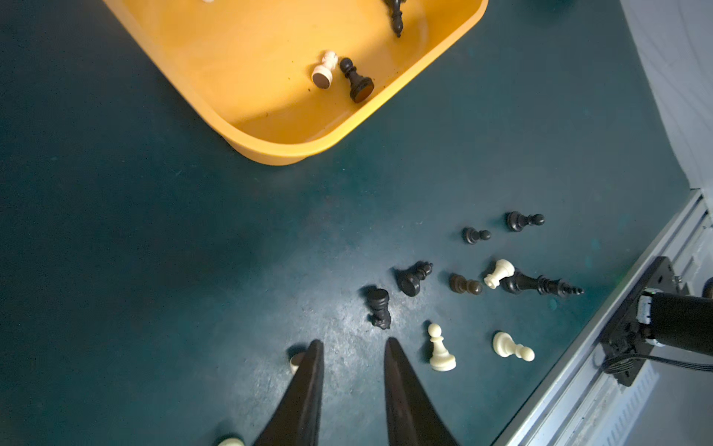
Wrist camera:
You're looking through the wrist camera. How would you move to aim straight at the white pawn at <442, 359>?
right 7.3 cm, then down 10.3 cm
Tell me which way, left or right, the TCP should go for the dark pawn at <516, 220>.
right
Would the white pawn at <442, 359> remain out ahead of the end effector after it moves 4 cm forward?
yes
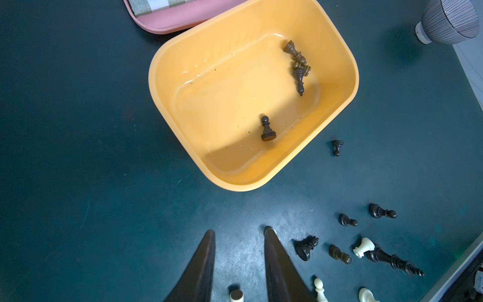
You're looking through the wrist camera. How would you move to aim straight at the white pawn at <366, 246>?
right 18.9 cm, then down 14.8 cm
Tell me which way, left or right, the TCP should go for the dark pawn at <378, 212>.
right
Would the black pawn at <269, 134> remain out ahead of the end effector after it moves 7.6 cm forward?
yes
